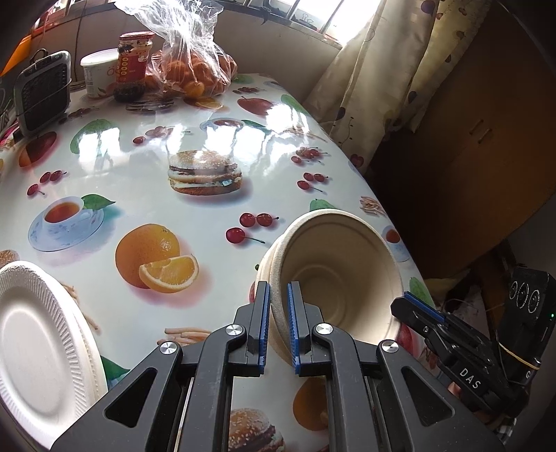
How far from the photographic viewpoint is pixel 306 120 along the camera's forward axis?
424 millimetres

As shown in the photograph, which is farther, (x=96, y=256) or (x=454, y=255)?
(x=454, y=255)

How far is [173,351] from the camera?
0.065 m

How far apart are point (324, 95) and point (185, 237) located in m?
0.706

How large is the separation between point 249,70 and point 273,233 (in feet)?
1.947

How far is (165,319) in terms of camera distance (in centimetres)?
15.0

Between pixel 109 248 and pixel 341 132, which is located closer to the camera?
pixel 109 248

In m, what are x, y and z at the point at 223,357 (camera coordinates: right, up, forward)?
(-0.018, -0.043, 0.064)

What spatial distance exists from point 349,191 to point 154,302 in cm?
31.9

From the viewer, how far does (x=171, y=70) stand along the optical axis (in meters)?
0.278

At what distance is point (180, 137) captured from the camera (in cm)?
26.3

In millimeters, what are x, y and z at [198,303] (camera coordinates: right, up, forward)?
(-67, -60, 169)

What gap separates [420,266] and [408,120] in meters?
0.682

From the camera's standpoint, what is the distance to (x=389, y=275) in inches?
6.84

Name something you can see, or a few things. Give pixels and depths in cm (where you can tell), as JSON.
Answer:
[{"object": "white cup", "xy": [97, 75]}, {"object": "red-lidded jar", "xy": [134, 59]}, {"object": "curtain", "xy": [382, 70], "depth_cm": 38.9}, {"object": "beige paper bowl", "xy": [341, 264], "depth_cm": 19.2}, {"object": "small grey heater", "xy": [43, 90]}]

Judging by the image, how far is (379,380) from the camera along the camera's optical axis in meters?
0.063

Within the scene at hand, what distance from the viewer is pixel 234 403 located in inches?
5.23

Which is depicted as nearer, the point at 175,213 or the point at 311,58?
the point at 175,213
